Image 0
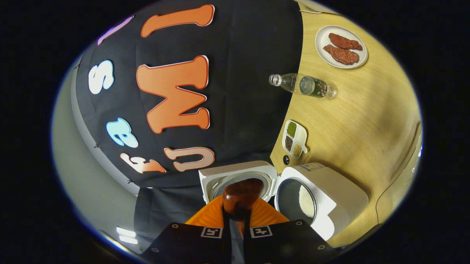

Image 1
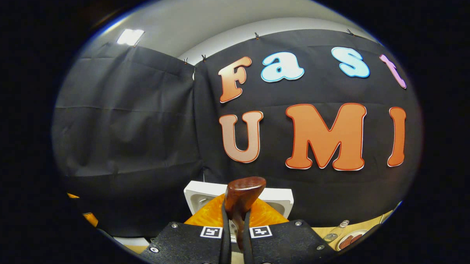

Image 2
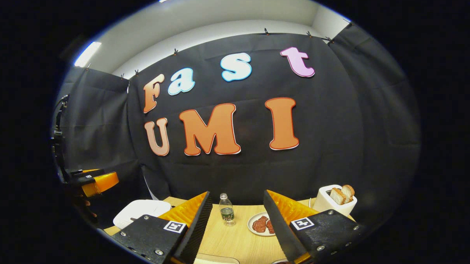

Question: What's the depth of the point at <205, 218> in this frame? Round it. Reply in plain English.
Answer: Around 4 in.

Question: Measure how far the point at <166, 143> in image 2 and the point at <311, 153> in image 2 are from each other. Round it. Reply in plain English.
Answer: Roughly 38 in.

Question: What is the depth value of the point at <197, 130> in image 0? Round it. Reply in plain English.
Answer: 25 in or so.

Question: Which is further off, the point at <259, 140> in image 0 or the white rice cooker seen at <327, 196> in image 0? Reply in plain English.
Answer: The point at <259, 140> in image 0 is more distant.

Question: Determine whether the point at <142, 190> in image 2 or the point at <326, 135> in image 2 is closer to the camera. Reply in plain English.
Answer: Looks like the point at <326, 135> in image 2.

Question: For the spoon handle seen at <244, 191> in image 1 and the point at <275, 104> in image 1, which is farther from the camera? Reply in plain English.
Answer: Probably the point at <275, 104> in image 1.

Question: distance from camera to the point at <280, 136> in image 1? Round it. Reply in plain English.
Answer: Estimated at 22 in.

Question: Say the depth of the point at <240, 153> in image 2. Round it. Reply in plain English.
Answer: The camera is 27 in from the point at <240, 153> in image 2.

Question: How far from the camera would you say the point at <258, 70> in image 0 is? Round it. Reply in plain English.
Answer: Roughly 18 in.

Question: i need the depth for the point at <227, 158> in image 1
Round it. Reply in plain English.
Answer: 33 in from the camera.

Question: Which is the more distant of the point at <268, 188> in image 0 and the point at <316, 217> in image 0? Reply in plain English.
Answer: The point at <268, 188> in image 0 is farther.

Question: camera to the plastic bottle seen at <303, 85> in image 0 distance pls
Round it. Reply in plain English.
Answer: The depth is 10 in.

